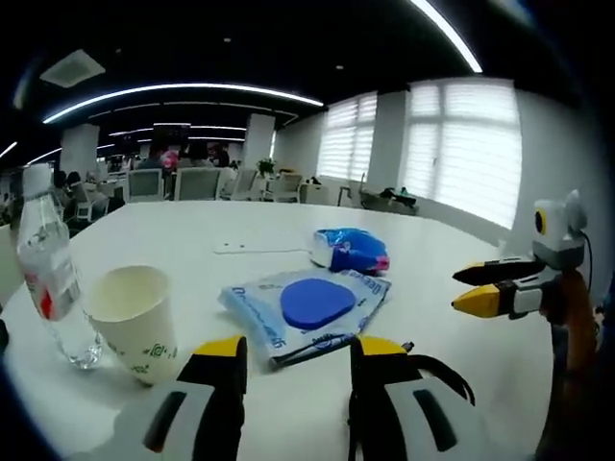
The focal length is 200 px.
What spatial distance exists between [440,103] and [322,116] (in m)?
3.445

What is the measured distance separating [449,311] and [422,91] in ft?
10.678

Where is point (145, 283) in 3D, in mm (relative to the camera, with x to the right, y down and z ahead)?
(-132, 34, 125)

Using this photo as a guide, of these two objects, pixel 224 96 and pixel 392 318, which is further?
pixel 224 96

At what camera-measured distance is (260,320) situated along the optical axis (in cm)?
19.2

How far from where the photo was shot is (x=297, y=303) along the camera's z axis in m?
0.239

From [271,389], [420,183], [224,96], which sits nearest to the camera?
[271,389]

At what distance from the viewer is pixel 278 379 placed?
148 mm

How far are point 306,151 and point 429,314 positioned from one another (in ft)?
18.408

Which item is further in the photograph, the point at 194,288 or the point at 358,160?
the point at 358,160

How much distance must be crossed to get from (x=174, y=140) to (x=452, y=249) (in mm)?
3649

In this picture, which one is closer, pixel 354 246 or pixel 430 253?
pixel 354 246

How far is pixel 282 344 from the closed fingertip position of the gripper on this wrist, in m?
0.071

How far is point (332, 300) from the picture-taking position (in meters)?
0.257

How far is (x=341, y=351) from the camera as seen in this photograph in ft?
0.626

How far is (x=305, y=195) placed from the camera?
11.392ft

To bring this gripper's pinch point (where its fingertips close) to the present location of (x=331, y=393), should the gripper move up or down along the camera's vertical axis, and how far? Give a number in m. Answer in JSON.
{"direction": "down", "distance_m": 0.082}

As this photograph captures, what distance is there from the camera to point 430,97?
190.0cm

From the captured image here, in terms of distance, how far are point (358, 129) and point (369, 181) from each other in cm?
125.8

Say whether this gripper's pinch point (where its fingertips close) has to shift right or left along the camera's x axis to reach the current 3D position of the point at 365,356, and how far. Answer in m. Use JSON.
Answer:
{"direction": "right", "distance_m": 0.030}

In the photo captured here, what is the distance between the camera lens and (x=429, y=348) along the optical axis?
0.194m

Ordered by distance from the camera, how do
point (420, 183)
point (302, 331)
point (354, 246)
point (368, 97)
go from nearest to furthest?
point (302, 331)
point (354, 246)
point (420, 183)
point (368, 97)

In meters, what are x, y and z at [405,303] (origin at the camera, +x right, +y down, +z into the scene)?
(0.163, 0.101, 0.292)

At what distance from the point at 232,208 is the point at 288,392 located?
0.736m

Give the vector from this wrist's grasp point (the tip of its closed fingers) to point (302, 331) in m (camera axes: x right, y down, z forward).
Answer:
(-0.002, 0.044, 0.075)

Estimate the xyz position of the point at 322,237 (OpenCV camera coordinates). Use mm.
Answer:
(29, -8, 369)

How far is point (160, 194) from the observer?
5.790 feet
